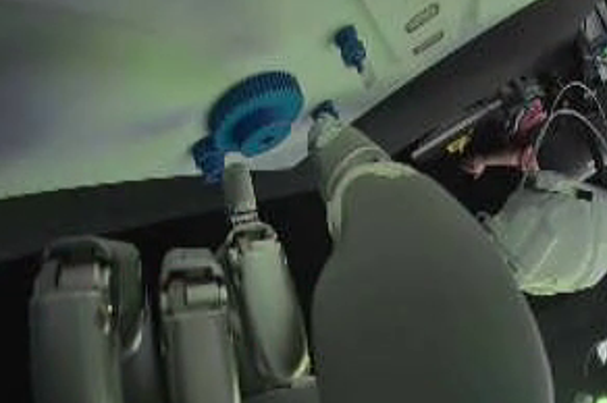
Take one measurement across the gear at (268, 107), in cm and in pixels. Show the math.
True size ≈ 5.7 cm
Edges: (213, 136), (302, 91)
Size in pixels = sqrt((302 - 213)^2 + (136 - 91)^2) = 100 px
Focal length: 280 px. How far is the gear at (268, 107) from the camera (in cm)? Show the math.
Distance = focal length * true size / size in pixels = 280 * 5.7 / 100 = 16.0 cm
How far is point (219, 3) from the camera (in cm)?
8.8
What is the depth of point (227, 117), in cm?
14.5
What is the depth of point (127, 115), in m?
0.112
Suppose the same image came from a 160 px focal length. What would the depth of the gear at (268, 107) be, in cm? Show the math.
Distance = focal length * true size / size in pixels = 160 * 5.7 / 100 = 9.1 cm
